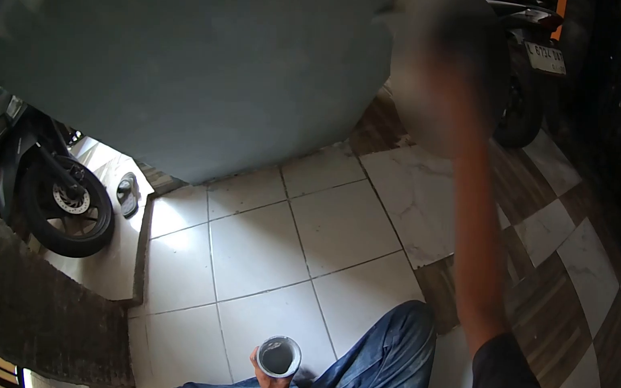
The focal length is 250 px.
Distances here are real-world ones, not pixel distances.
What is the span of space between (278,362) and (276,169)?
2.256 feet

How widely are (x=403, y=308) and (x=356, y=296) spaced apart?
223mm

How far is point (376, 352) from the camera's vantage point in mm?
416

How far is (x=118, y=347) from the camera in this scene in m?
0.520

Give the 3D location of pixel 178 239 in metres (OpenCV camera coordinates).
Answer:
(-0.490, 0.166, 0.817)

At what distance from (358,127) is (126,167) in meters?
1.258

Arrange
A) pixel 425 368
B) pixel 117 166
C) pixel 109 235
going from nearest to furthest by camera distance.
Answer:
pixel 425 368
pixel 109 235
pixel 117 166

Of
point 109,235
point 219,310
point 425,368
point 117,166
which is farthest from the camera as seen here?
point 117,166

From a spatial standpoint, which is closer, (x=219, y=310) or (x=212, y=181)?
(x=219, y=310)

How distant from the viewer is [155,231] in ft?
2.769

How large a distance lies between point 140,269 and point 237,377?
517 millimetres

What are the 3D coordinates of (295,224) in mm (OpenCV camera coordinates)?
(-49, 99, 813)

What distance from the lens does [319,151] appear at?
40.46 inches

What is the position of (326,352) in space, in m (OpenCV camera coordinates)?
(0.042, 0.429, 0.570)

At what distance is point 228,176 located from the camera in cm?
95.1

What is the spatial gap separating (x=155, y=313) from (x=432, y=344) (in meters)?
0.830

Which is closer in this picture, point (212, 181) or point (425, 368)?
point (425, 368)

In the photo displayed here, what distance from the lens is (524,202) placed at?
2.531 feet

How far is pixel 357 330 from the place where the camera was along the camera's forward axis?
60.0 cm

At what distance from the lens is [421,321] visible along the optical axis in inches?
16.23

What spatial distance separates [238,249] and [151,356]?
0.503m

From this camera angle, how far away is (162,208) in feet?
2.985

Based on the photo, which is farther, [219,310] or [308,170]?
[308,170]
